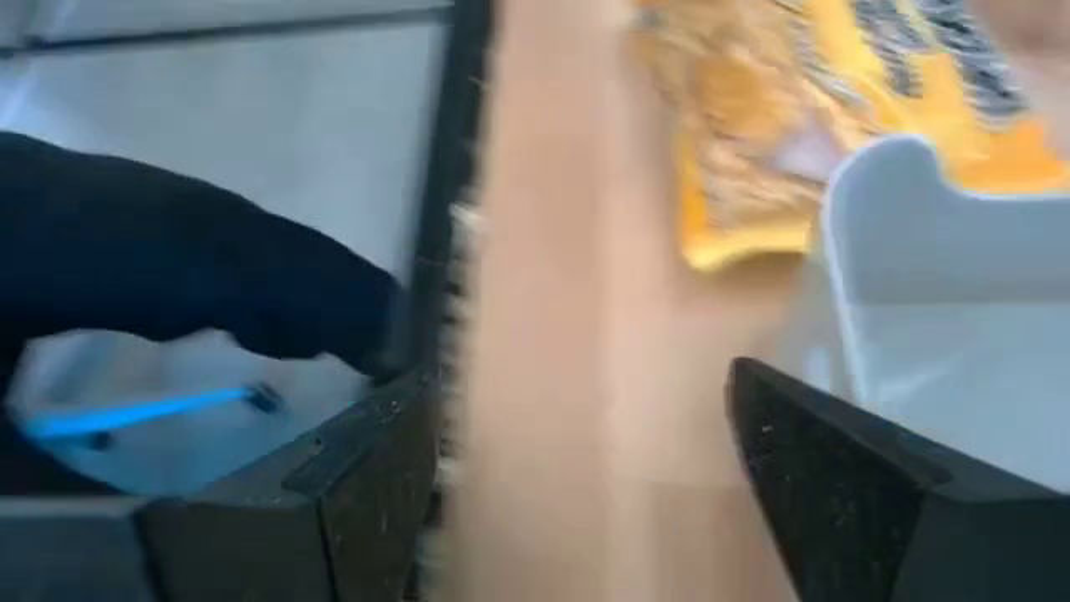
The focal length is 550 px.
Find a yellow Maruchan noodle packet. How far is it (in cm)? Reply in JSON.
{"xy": [871, 67], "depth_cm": 20.3}
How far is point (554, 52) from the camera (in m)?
0.241
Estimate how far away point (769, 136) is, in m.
0.196
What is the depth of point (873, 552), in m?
0.068
